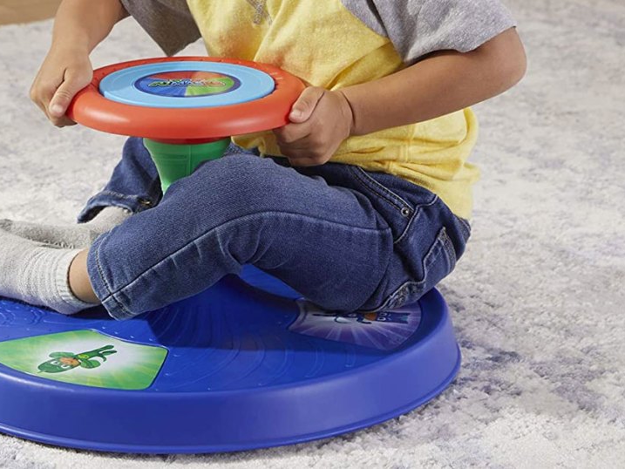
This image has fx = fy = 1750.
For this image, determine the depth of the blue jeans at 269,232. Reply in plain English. 1.39m.
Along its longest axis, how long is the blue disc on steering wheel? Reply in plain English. Best guess, 0.15m.
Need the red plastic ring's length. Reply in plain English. Around 0.18m, longest side.
